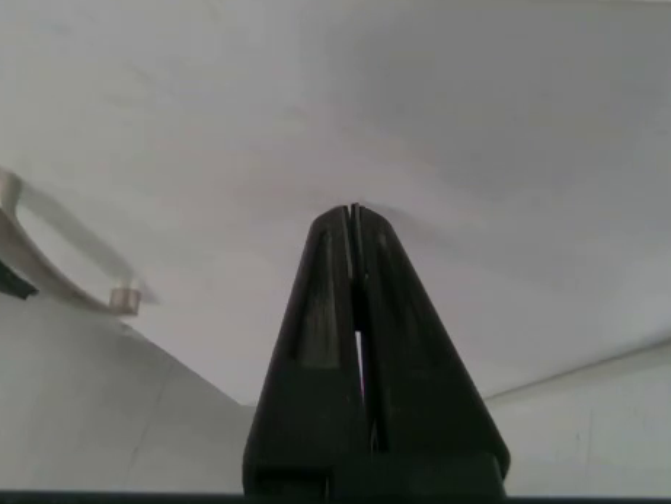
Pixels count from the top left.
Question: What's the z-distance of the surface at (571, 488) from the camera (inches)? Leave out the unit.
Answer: 32.0

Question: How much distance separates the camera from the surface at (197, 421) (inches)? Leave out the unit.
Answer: 33.8

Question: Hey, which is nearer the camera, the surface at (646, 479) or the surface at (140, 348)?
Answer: surface at (646, 479)

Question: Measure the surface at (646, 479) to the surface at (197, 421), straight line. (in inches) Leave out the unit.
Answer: 30.3

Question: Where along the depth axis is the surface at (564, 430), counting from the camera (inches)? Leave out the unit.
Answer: 33.1

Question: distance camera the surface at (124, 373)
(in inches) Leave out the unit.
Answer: 36.1

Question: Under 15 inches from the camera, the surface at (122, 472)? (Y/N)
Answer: N

